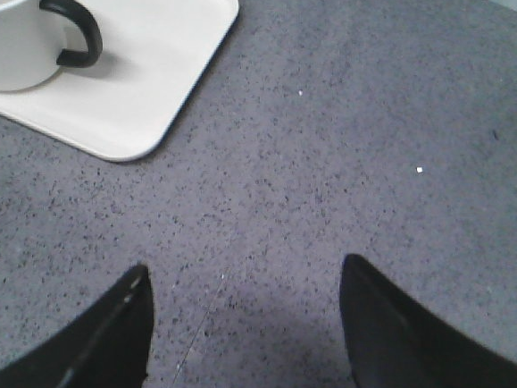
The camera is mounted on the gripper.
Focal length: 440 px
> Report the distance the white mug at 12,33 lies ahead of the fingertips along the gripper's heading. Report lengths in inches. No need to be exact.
8 in
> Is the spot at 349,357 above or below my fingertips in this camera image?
below
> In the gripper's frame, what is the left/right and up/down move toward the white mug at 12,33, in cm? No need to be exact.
left 16 cm, then up 5 cm
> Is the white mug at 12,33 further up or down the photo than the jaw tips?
up
